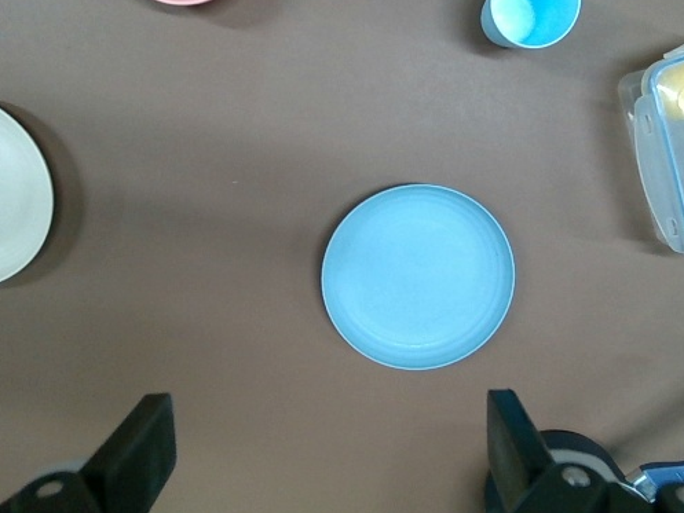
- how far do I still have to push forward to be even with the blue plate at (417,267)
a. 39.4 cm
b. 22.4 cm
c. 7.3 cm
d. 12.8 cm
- a
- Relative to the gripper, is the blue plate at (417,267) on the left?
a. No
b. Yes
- a
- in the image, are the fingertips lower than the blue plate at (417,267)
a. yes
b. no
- a
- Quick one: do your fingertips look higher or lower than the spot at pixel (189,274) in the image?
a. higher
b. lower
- b
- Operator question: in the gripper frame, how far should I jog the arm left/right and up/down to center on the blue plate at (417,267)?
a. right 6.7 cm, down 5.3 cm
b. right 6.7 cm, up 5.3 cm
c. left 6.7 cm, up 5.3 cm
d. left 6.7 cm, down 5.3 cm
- a
